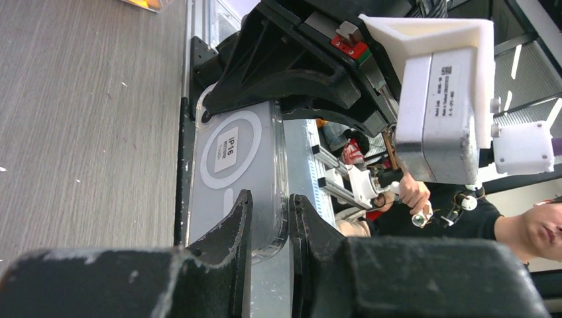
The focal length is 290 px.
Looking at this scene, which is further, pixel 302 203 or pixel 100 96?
pixel 100 96

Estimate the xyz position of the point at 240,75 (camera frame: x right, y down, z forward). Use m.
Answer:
(-0.027, -0.057, 0.195)

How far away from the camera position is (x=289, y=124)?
2.755 feet

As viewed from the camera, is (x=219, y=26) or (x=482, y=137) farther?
(x=219, y=26)

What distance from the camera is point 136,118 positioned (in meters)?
0.401

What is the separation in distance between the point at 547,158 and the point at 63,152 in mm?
392

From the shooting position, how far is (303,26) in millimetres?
151

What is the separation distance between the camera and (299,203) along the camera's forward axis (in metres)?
0.120

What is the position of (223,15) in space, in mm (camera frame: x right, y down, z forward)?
(-145, -366, 722)

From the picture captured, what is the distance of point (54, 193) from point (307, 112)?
0.275 m

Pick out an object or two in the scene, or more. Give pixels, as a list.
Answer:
- clear case (232, 162)

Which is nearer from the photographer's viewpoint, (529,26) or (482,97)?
(482,97)

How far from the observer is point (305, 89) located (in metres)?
0.154

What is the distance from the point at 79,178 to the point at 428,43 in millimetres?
350

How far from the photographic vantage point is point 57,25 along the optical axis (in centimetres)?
34.7

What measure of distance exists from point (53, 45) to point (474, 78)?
16.74 inches

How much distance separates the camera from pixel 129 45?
0.433 meters

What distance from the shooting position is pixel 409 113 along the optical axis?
99 mm
